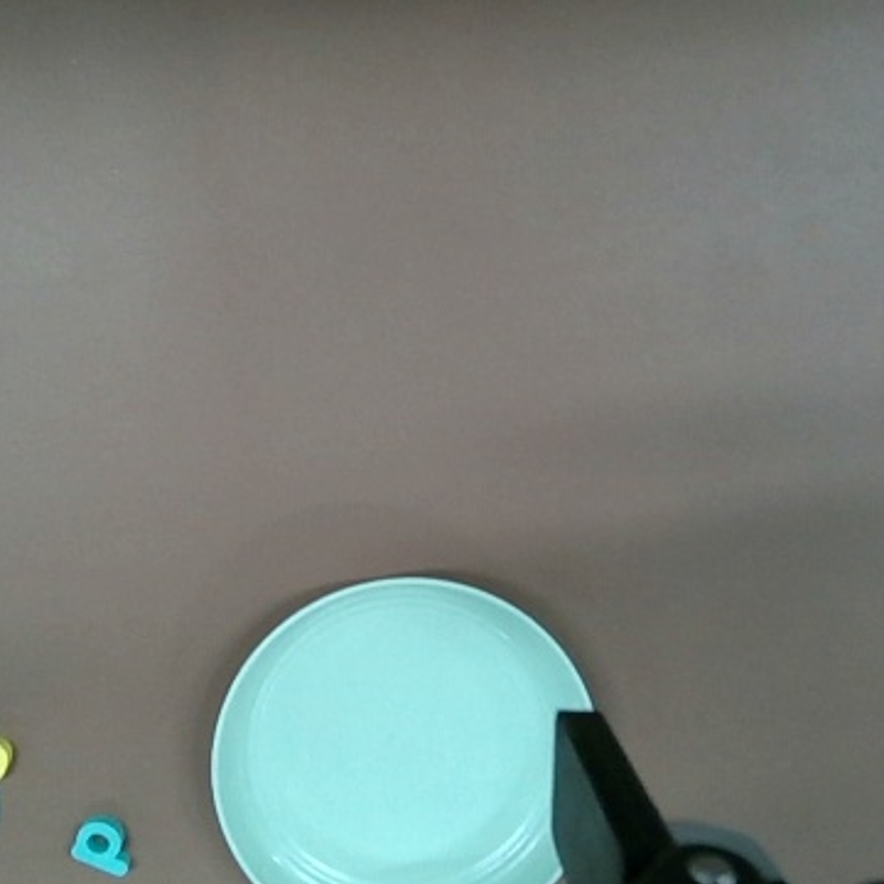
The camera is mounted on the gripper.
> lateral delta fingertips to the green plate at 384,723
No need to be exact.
Right 3 cm.
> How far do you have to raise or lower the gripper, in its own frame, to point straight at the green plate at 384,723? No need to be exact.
Down 16 cm.
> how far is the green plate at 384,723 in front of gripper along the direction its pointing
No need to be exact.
32 cm.
